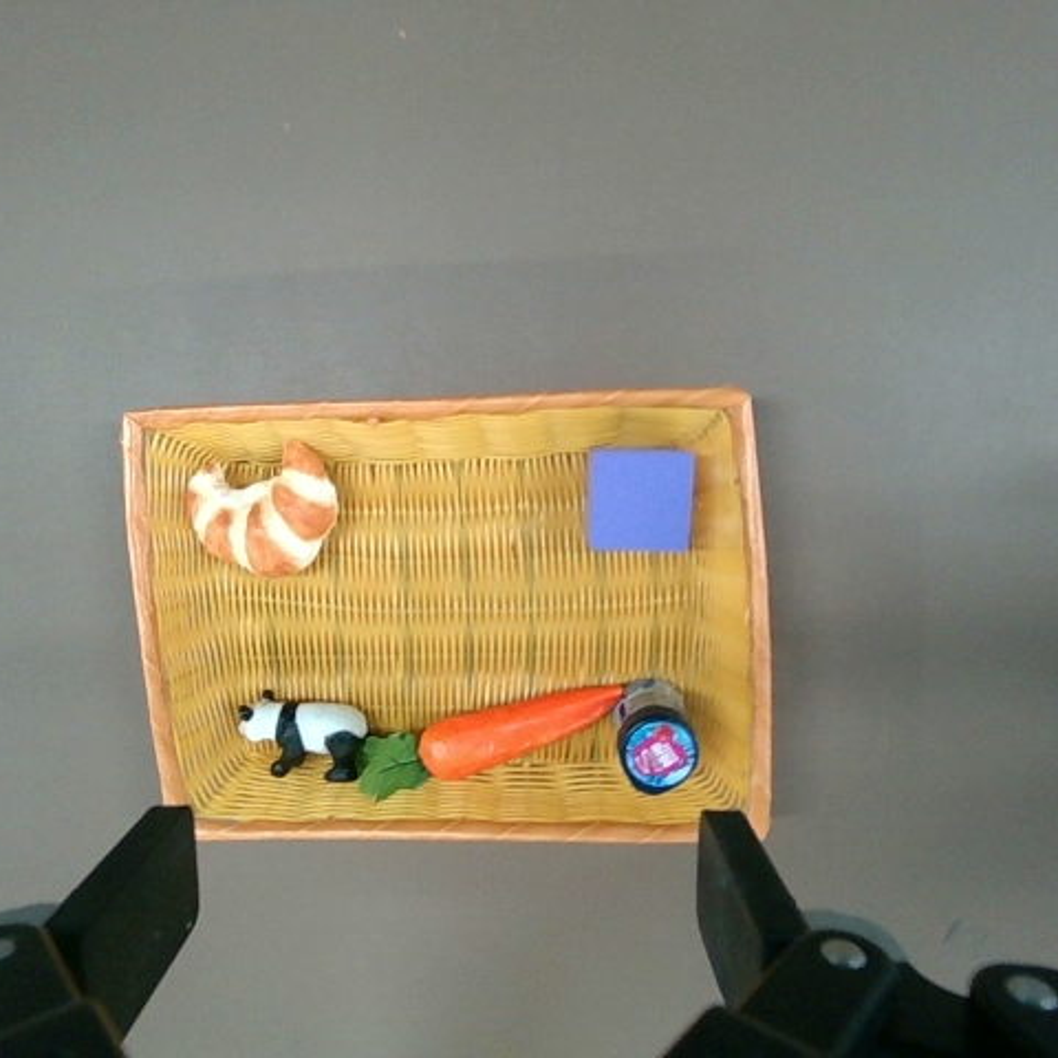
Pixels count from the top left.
the basket span:
39.7 centimetres
the basket span across:
27.9 centimetres
